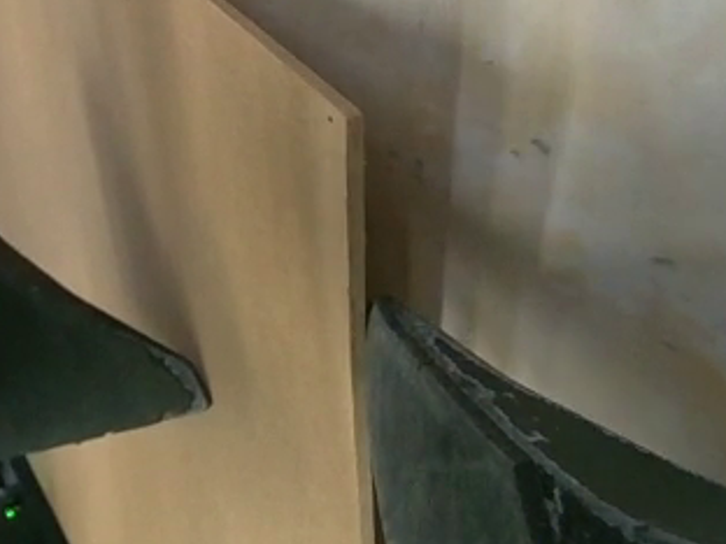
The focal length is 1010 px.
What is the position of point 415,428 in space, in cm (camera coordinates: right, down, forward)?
(0.6, 1.8, 12.3)

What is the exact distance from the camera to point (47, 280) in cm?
24.7

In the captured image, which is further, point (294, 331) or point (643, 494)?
point (294, 331)

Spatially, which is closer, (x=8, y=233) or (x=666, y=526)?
(x=666, y=526)

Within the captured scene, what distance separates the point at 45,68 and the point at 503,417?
24.5cm

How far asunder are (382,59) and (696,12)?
0.06m

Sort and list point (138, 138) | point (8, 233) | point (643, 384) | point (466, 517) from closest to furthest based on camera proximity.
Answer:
point (466, 517) < point (643, 384) < point (138, 138) < point (8, 233)

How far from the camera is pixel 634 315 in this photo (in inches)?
5.00

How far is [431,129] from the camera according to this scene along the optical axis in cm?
15.0

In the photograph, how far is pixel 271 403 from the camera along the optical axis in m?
0.20

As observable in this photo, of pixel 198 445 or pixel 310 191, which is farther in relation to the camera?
pixel 198 445

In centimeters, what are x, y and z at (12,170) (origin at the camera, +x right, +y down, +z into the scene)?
(-13.5, -3.9, 37.4)

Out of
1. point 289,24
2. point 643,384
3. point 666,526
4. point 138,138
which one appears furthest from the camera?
point 138,138

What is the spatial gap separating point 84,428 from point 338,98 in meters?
0.14

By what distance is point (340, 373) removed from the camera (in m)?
0.17

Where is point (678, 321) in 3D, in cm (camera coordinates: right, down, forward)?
(3.4, 0.5, 12.1)

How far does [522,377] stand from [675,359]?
2.7cm

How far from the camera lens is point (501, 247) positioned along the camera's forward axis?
0.472 ft

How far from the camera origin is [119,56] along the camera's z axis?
24.1 centimetres

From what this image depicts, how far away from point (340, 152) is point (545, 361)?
1.69 inches

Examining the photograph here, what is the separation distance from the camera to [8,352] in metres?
0.25

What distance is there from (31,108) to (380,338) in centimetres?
23.5

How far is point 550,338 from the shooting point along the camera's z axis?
0.460 ft
